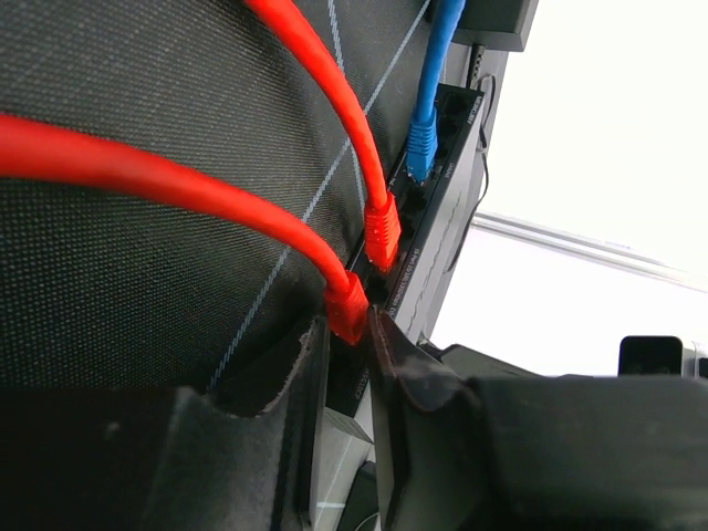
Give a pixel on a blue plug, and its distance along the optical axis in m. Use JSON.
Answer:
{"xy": [423, 137], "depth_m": 0.159}

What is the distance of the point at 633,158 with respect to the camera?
1.894 ft

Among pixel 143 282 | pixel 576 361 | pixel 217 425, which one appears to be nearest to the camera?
pixel 217 425

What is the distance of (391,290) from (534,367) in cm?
61.2

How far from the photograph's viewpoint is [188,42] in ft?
0.216

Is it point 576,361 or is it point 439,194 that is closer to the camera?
point 439,194

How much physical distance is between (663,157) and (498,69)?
0.906 ft

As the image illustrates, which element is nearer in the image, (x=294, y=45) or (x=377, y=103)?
(x=294, y=45)

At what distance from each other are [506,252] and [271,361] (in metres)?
0.758

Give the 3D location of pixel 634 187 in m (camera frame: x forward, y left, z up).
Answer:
(0.616, -0.400, 0.115)

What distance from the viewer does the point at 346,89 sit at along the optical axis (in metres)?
0.098

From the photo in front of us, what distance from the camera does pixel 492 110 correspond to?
51.7 cm

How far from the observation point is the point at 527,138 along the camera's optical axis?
624 mm

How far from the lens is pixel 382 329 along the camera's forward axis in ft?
0.401

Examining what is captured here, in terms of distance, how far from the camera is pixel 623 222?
682 mm

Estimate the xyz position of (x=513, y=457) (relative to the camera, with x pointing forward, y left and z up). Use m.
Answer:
(0.032, -0.012, -0.014)

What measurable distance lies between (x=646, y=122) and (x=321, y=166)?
0.568 meters

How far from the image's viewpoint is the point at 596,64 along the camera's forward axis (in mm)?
495
